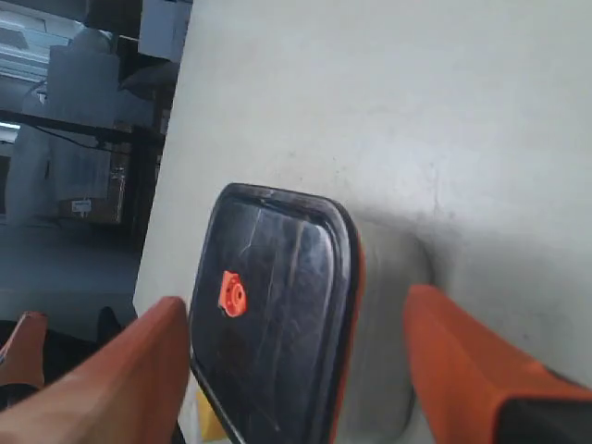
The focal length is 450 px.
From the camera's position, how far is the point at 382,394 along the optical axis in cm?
24.4

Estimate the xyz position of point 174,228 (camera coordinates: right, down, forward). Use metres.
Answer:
(-0.213, 0.044, 0.808)

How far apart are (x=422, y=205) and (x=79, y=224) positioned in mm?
2289

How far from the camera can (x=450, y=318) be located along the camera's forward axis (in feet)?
0.313

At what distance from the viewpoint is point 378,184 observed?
318 millimetres

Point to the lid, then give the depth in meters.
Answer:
[278,315], 0.259 meters

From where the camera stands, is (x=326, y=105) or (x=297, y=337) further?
(x=326, y=105)

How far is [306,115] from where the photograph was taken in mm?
431

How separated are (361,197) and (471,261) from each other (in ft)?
0.361

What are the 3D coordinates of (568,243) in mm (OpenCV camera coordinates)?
(117, 17, 197)

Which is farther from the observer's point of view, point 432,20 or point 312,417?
point 432,20

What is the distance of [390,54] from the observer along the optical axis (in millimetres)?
333

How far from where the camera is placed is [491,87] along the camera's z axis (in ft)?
0.818

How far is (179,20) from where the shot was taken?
1594 mm

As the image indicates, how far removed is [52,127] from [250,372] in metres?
1.776

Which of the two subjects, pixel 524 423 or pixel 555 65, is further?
pixel 555 65

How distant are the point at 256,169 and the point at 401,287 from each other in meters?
0.302

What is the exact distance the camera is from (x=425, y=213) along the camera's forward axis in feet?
0.904
